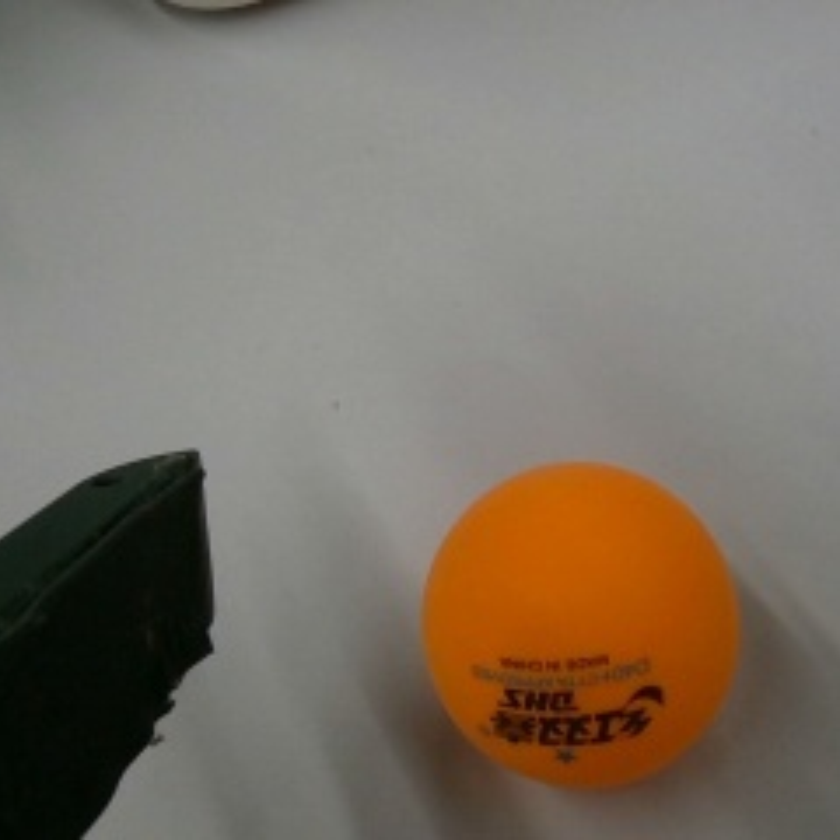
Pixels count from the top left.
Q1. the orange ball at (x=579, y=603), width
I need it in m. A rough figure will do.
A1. 0.04 m.

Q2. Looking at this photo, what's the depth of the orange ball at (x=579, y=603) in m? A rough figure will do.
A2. 0.08 m.

